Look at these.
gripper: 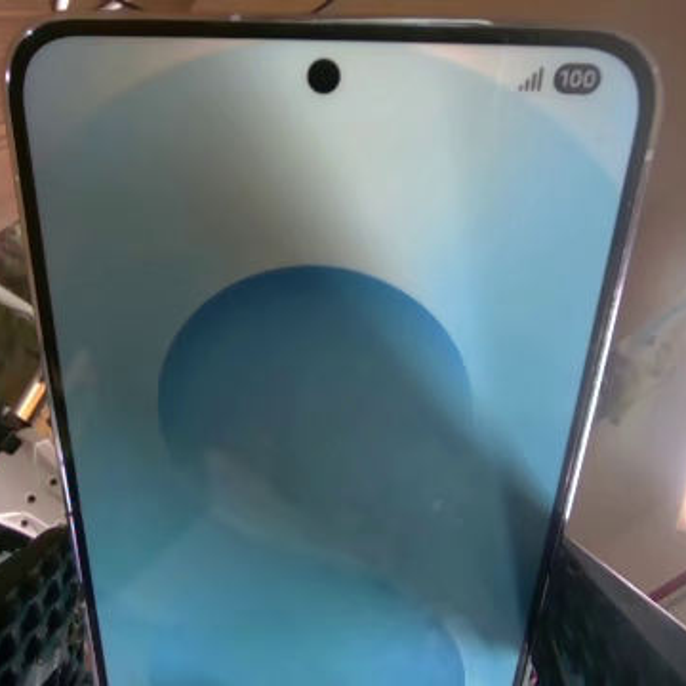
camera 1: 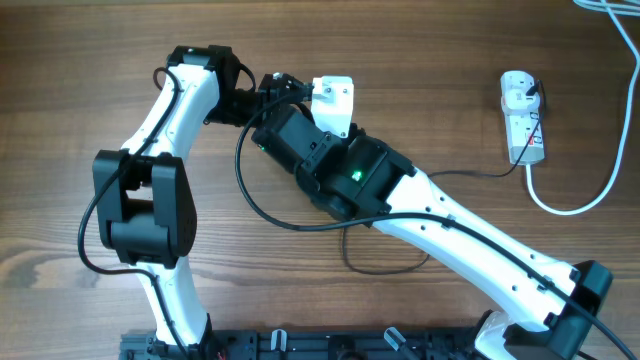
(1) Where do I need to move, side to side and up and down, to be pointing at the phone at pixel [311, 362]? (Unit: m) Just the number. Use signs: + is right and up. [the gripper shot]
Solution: (0.001, 0.037)
